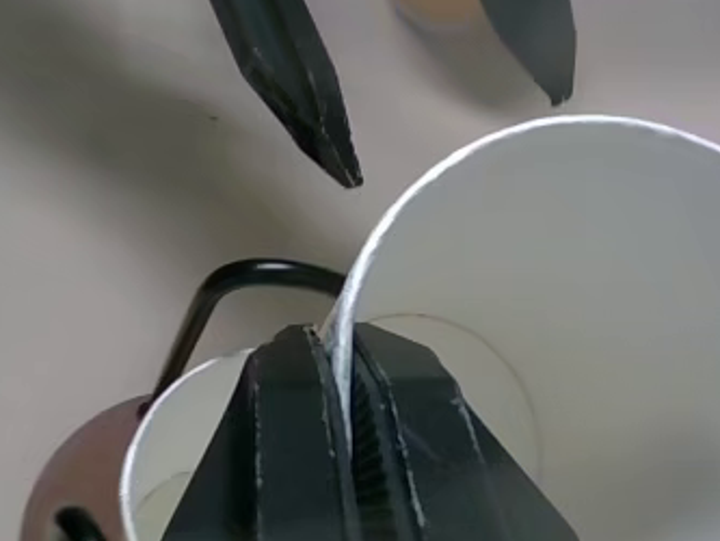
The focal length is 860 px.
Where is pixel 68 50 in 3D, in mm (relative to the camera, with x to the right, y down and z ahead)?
(-123, -93, 347)

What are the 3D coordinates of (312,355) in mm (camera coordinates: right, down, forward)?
(-5, 8, 83)

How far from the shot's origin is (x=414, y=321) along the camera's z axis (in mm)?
151

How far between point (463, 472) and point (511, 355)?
94 millimetres

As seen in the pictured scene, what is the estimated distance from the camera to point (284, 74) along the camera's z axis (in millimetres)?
205

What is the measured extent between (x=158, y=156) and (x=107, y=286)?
2.47 inches

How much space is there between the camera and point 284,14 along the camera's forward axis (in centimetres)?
20.6

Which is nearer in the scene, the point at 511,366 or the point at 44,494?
the point at 511,366

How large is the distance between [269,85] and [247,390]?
0.466ft

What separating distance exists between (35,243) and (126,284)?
0.037 metres

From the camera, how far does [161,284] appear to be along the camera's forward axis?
0.313 metres

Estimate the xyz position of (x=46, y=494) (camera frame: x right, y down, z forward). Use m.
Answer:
(-0.098, 0.070, 0.256)

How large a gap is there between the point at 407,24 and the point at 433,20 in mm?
13

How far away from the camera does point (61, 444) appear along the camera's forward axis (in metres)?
0.265

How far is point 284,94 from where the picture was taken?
8.07 inches

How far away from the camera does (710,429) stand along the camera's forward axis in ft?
0.427

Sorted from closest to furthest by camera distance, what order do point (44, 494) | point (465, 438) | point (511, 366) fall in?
point (465, 438), point (511, 366), point (44, 494)

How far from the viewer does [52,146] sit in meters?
0.324

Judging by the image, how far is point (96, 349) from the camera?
11.54 inches

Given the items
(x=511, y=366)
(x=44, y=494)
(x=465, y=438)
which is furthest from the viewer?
(x=44, y=494)

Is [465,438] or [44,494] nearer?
[465,438]

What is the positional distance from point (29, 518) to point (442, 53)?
0.287m
